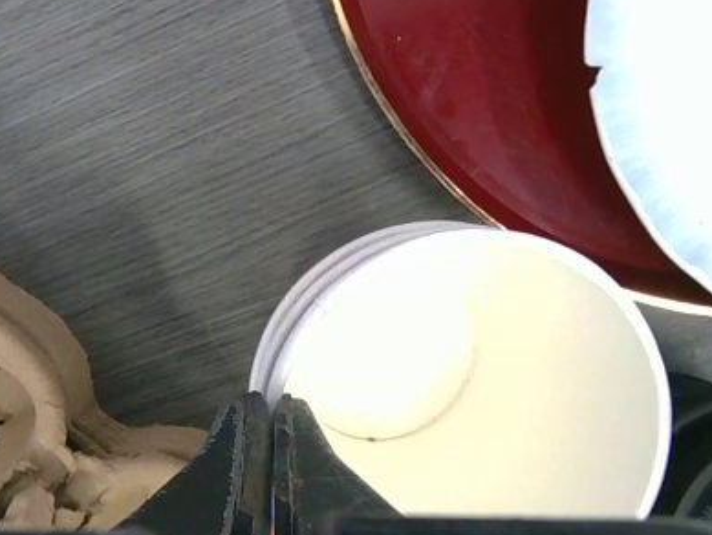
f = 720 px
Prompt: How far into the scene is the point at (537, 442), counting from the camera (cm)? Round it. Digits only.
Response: 18

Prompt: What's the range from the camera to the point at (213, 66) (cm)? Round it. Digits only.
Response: 25

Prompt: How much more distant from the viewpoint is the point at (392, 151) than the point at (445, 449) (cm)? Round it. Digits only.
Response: 6

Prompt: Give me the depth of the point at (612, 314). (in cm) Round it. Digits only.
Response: 16

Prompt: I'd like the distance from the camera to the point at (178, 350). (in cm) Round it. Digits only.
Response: 27

